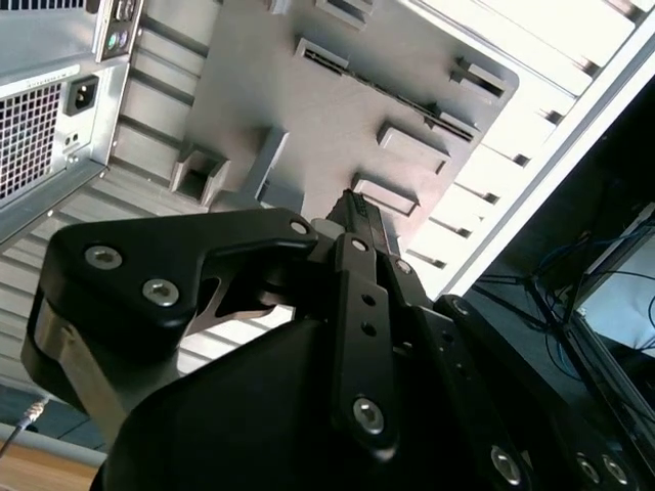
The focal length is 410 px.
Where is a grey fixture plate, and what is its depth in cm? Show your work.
Location: (258, 86)
Edges: (208, 58), (471, 151)
Span in pixels = sqrt((471 - 208)^2 + (151 - 58)^2) = 279 px
Actual span ≈ 21.5 cm
Distance from the camera = focal length * actual span / span in pixels = 410 * 21.5 / 279 = 31.6 cm
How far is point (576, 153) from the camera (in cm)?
33.0
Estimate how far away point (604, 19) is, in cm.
28.0
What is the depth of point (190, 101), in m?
0.32
